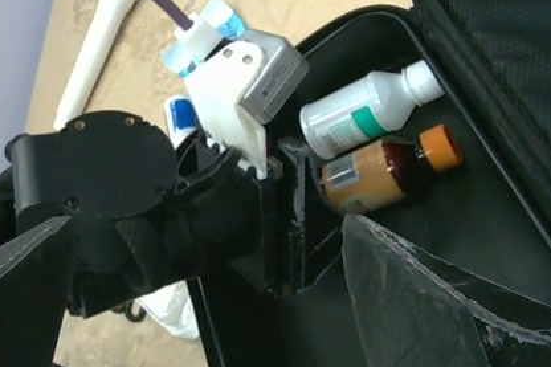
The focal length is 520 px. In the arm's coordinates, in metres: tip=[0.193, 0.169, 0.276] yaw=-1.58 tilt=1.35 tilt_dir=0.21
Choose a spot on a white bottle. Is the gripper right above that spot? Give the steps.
White bottle: pixel (375, 105)
Spot straight below the gripper: (490, 307)
Gap right in the picture: about -0.036 m
Gap up in the picture: about 0.137 m
Picture right, in the arm's axes = (cos(yaw), sin(yaw)) = (cos(-1.58), sin(-1.58)) = (-0.009, -1.000)
Picture up, in the arm's axes = (-sin(yaw), cos(yaw)) = (1.000, -0.009)
Move = gap right * picture right + gap up * picture up = -0.036 * (-0.009, -1.000) + 0.137 * (1.000, -0.009) = (0.137, 0.035) m
Goal = tip + move = (0.193, 0.169) + (0.137, 0.035) = (0.330, 0.204) m
Distance to move = sqrt(0.137^2 + 0.035^2) = 0.141 m
Lined up (within 0.02 m)? 0.141 >= 0.02, so no
